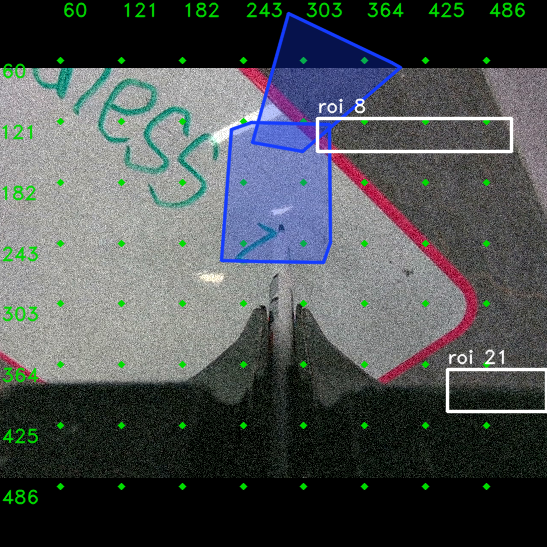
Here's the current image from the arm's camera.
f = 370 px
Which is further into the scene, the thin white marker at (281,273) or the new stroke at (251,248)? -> The new stroke
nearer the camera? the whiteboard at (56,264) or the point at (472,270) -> The whiteboard at (56,264)
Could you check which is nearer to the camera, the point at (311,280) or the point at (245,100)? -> The point at (245,100)
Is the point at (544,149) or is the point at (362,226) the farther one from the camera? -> The point at (544,149)
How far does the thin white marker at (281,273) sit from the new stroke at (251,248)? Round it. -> 3 inches
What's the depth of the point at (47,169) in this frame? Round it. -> 9 inches
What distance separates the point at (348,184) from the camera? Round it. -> 8 inches
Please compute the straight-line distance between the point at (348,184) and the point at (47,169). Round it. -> 7 inches
